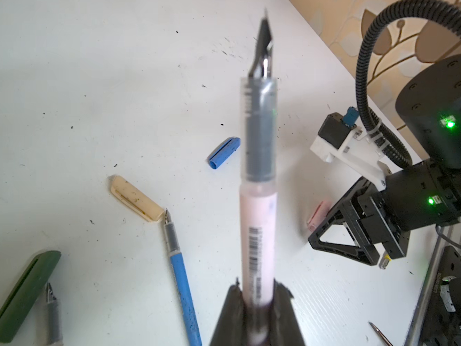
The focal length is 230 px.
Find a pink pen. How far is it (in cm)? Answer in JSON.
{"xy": [257, 233], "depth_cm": 7.0}
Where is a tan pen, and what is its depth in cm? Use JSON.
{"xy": [53, 341], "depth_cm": 16.8}
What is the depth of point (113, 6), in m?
0.347
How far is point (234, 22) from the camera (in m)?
0.467
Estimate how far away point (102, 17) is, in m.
0.327
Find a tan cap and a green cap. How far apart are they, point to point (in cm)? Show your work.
Tan cap: pixel (137, 197), depth ≈ 23.3 cm
Green cap: pixel (24, 297), depth ≈ 16.9 cm
Offset in the image plane ≈ 7.7 cm
Depth offset = 23.3 − 16.9 = 6.4 cm
Distance = √(offset in the image plane² + depth offset²) = √(7.7² + 6.4²) = 10.0 cm
